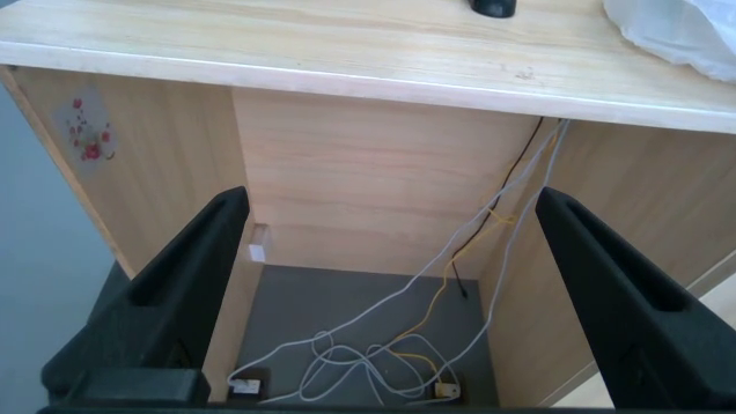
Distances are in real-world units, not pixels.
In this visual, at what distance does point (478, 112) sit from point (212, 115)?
568 millimetres

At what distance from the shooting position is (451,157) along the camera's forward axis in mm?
971

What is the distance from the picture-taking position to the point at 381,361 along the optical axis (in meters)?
1.138

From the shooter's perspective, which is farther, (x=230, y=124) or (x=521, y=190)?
(x=521, y=190)

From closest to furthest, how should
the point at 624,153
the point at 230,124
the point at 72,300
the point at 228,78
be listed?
the point at 228,78 → the point at 624,153 → the point at 230,124 → the point at 72,300

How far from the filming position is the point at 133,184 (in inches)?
20.29

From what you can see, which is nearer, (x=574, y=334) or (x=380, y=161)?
(x=574, y=334)

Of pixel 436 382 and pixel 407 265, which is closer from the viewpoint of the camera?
pixel 436 382

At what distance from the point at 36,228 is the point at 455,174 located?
1188 millimetres

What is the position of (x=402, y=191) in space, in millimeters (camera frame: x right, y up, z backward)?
(95, 41, -1058)

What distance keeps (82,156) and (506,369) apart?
1.071 metres

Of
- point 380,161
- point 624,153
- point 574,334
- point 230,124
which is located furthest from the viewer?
point 380,161

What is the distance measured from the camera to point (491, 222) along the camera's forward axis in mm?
1127

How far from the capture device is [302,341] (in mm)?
1164

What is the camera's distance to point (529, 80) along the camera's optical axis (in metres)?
0.312

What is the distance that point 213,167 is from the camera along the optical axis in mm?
793

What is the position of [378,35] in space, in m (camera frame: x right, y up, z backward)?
(0.011, 0.156, -0.357)

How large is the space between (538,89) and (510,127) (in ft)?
2.110

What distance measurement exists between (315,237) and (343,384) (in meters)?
0.432

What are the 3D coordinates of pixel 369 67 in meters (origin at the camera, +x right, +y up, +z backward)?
(0.002, 0.106, -0.300)

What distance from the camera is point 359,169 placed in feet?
3.301

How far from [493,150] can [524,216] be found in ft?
0.682

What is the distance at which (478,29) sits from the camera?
396mm
